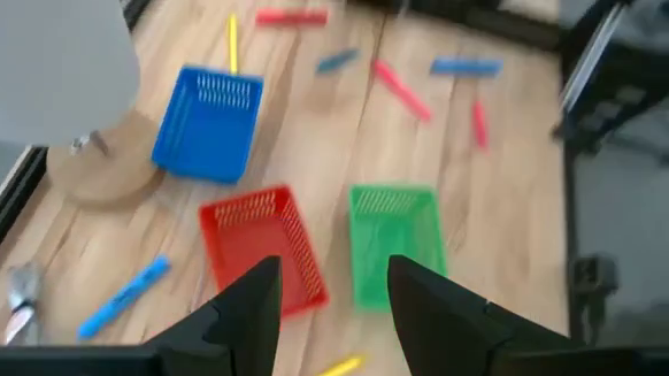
Would a hand coming straight in from the right edge of the frame pass the blue marker at (148,276)'s horizontal position before reaching the yellow marker at (330,375)'s?
no
If you're looking at the blue marker at (148,276) in the image and want to look at the yellow marker at (330,375) next, which way do you shift your gaze, left or right?
right
